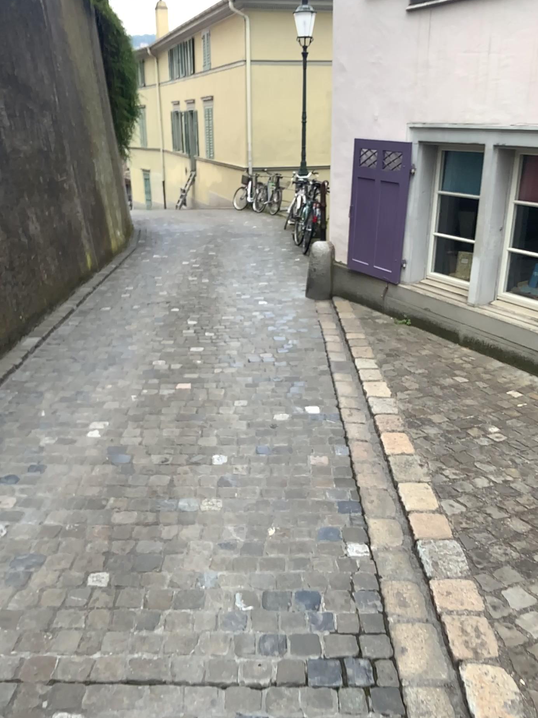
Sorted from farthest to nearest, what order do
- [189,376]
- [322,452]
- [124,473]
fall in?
[189,376]
[322,452]
[124,473]

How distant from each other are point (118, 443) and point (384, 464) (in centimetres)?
135

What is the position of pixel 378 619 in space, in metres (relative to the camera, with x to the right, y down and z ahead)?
(0.36, 0.85, 2.06)

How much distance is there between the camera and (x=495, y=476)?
2.91m

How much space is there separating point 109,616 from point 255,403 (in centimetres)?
185

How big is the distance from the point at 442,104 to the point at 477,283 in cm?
133

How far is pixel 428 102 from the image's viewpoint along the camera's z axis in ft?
15.5

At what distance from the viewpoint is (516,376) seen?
13.7 feet

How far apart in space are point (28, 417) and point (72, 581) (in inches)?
63.2

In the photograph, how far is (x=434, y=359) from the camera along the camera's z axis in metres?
4.43

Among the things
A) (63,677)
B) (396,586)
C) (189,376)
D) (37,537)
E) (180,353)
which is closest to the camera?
(63,677)

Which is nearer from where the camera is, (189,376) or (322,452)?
(322,452)

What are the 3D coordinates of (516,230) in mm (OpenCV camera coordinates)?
(1749, -909, 4426)

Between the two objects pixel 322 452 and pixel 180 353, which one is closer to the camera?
pixel 322 452

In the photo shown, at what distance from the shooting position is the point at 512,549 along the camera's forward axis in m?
2.38

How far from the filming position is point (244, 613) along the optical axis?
6.85 ft

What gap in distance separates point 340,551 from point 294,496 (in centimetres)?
43

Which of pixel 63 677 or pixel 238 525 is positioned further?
pixel 238 525

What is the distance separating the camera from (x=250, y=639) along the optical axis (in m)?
1.98

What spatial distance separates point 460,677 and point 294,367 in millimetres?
2701

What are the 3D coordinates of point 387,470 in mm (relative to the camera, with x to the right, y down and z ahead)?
(556, 522, 2950)

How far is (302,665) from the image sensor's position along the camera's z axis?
6.15ft

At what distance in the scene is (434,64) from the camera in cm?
460
